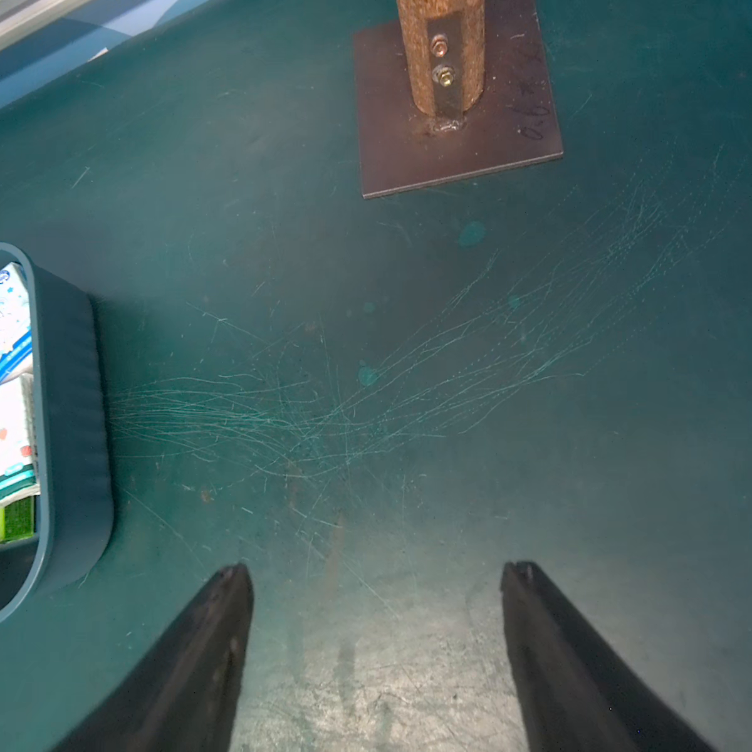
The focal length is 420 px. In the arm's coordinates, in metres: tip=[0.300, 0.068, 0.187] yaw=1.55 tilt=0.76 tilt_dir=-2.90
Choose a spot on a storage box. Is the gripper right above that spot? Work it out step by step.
Storage box: at (78, 417)
Going straight down, the gripper lands at: (438, 522)
Error right in the image ≈ -0.251 m
Error up in the image ≈ 0.062 m
Image right, in the arm's axes = (cos(yaw), sin(yaw)) = (cos(1.55), sin(1.55)) = (0.021, 1.000)
Image up, in the arm's axes = (-sin(yaw), cos(yaw)) = (-1.000, 0.021)
Move = error right · image right + error up · image up = -0.251 · (0.021, 1.000) + 0.062 · (-1.000, 0.021) = (-0.067, -0.250) m
Goal = tip + move = (0.300, 0.068) + (-0.067, -0.250) = (0.233, -0.182) m
Distance to move = √((-0.067)² + (-0.250)²) = 0.259 m
Lined up (within 0.02 m)? 0.259 ≥ 0.02, so no
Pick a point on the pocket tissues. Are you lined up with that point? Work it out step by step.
Pocket tissues: at (4, 444)
Going straight down, the gripper lands at: (438, 522)
Error right in the image ≈ -0.285 m
Error up in the image ≈ 0.042 m
Image right, in the arm's axes = (cos(yaw), sin(yaw)) = (cos(1.55), sin(1.55)) = (0.021, 1.000)
Image up, in the arm's axes = (-sin(yaw), cos(yaw)) = (-1.000, 0.021)
Move = error right · image right + error up · image up = -0.285 · (0.021, 1.000) + 0.042 · (-1.000, 0.021) = (-0.048, -0.284) m
Goal = tip + move = (0.300, 0.068) + (-0.048, -0.284) = (0.252, -0.216) m
Distance to move = √((-0.048)² + (-0.284)²) = 0.288 m
Lined up (within 0.02 m)? 0.288 ≥ 0.02, so no
